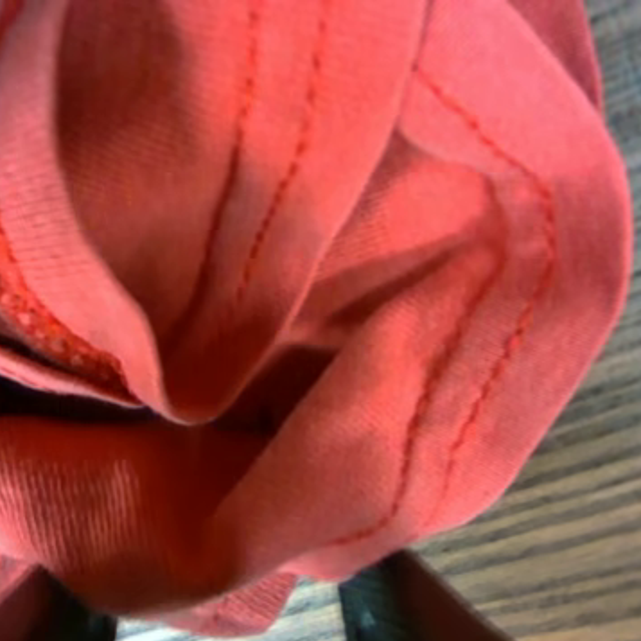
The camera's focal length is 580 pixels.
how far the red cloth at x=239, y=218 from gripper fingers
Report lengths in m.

Estimated at 0.055 m.

